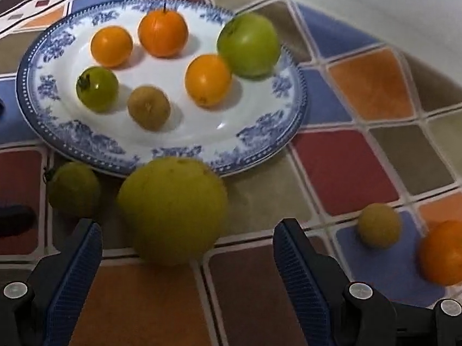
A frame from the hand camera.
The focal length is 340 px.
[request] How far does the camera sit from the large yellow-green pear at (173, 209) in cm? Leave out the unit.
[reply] 13.2
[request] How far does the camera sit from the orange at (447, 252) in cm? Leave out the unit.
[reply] 14.1
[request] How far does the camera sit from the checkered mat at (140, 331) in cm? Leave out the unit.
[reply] 13.2
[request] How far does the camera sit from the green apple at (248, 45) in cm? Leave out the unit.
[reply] 23.5
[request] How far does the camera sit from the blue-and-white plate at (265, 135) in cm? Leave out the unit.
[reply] 20.7
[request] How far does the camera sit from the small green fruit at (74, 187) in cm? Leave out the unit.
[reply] 15.6
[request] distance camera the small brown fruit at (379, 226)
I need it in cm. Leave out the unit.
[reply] 16.0
